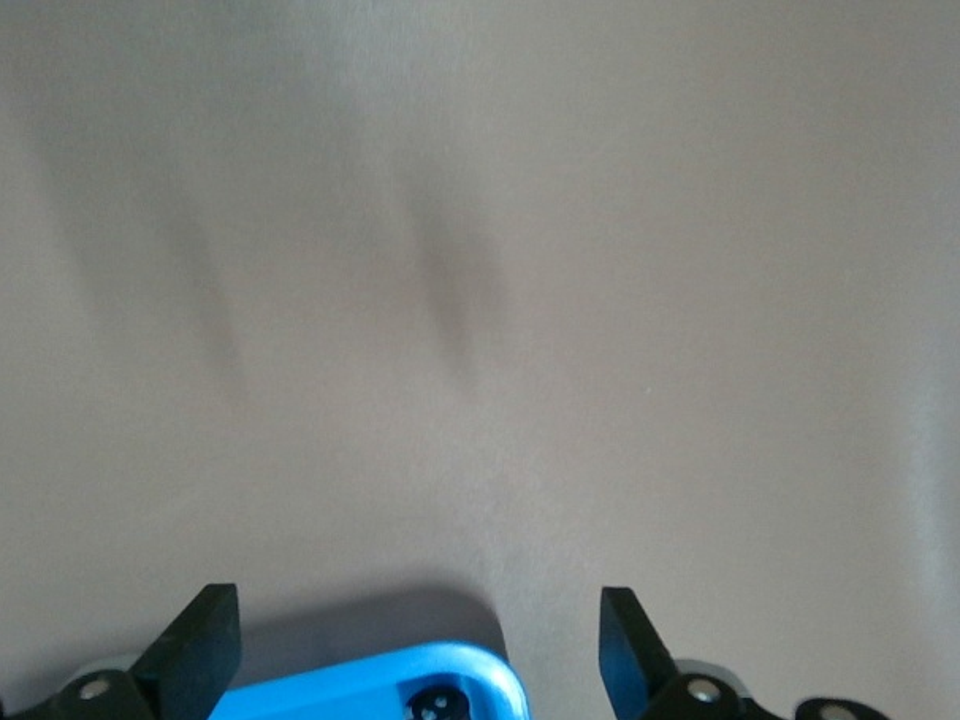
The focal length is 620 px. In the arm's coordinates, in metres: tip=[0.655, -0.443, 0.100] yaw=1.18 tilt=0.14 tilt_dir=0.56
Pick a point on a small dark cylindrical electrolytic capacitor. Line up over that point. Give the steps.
Small dark cylindrical electrolytic capacitor: pixel (441, 709)
Going straight down, the gripper lands at: (405, 489)
Gap right in the picture: about 0.011 m
Gap up in the picture: about -0.094 m
Picture right, in the arm's axes = (cos(yaw), sin(yaw)) = (cos(1.18), sin(1.18)) = (0.381, 0.925)
Picture up, in the arm's axes = (-sin(yaw), cos(yaw)) = (-0.925, 0.381)
Move = gap right * picture right + gap up * picture up = 0.011 * (0.381, 0.925) + (-0.094) * (-0.925, 0.381) = (0.091, -0.026) m
Goal = tip + move = (0.655, -0.443) + (0.091, -0.026) = (0.746, -0.469) m
Length of the move = sqrt(0.091^2 + (-0.026)^2) = 0.095 m
Lined up to begin with (within 0.02 m)? 0.095 >= 0.02, so no
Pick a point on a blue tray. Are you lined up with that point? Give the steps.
Blue tray: pixel (338, 712)
Going straight down, the gripper lands at: (405, 489)
Gap right in the picture: about -0.036 m
Gap up in the picture: about -0.106 m
Picture right, in the arm's axes = (cos(yaw), sin(yaw)) = (cos(1.18), sin(1.18)) = (0.381, 0.925)
Picture up, in the arm's axes = (-sin(yaw), cos(yaw)) = (-0.925, 0.381)
Move = gap right * picture right + gap up * picture up = -0.036 * (0.381, 0.925) + (-0.106) * (-0.925, 0.381) = (0.084, -0.074) m
Goal = tip + move = (0.655, -0.443) + (0.084, -0.074) = (0.739, -0.517) m
Length of the move = sqrt(0.084^2 + (-0.074)^2) = 0.112 m
Lined up (within 0.02 m)? 0.112 >= 0.02, so no
